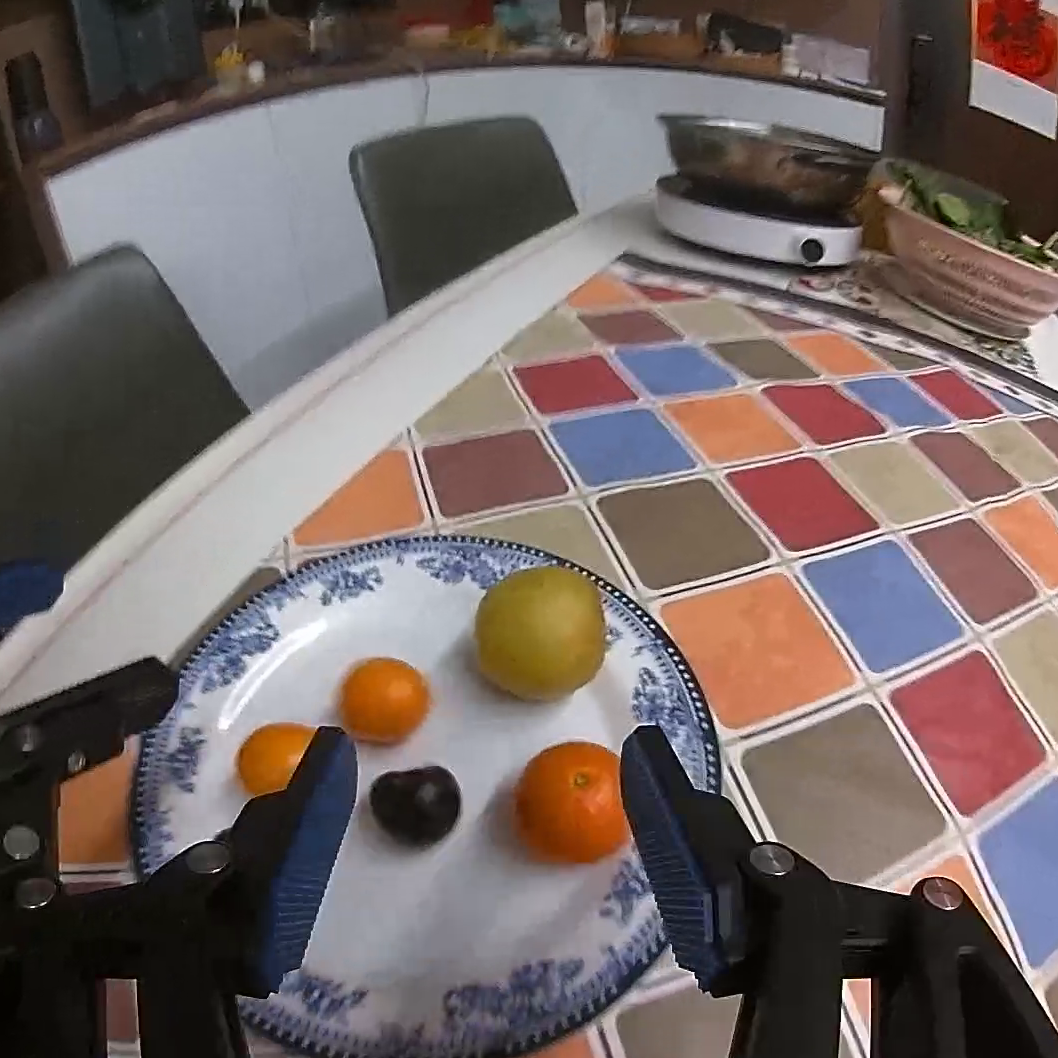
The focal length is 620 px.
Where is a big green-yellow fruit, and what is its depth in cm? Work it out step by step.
Location: (537, 624)
Edges: (532, 568), (547, 700)
Apparent span = sqrt((547 - 532)^2 + (700 - 568)^2) = 133 px
Actual span: about 4.6 cm
Distance from the camera = focal length * actual span / apparent span = 620 * 4.6 / 133 = 21.4 cm
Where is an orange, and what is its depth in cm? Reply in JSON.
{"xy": [570, 800], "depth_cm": 17.2}
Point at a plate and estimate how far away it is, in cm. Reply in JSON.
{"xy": [465, 953], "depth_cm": 16.6}
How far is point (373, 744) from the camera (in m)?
0.219
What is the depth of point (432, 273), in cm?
70.2
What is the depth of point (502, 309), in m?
0.486
